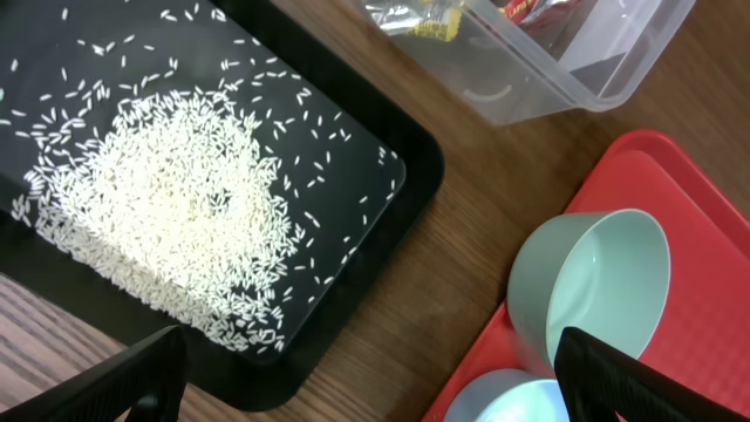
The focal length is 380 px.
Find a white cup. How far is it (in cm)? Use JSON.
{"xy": [590, 273], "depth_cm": 29.5}
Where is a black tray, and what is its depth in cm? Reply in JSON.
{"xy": [253, 382], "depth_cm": 22.4}
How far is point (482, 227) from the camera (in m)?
0.279
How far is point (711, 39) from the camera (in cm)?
33.2
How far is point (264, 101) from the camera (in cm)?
23.6
